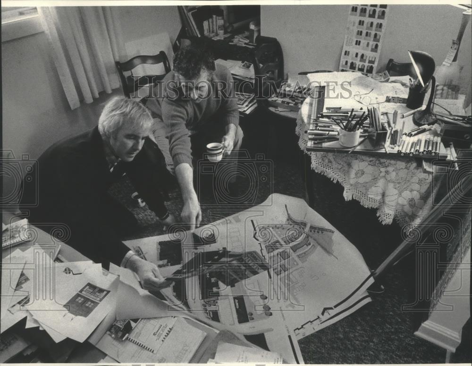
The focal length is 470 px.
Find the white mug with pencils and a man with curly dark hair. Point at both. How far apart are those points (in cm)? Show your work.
White mug with pencils: pixel (351, 130), depth ≈ 216.0 cm
Man with curly dark hair: pixel (196, 117), depth ≈ 203.6 cm
Offset across the image ≈ 69.9 cm
Depth offset = 216.0 − 203.6 = 12.4 cm
Straight-line distance = √(offset across the image² + depth offset²) = √(69.9² + 12.4²) = 71.0 cm
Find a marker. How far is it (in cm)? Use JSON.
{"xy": [323, 133], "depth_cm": 224.1}
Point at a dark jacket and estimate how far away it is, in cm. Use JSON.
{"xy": [88, 189], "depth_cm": 201.3}
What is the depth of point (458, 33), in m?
2.064
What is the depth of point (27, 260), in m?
2.093
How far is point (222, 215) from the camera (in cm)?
213.7
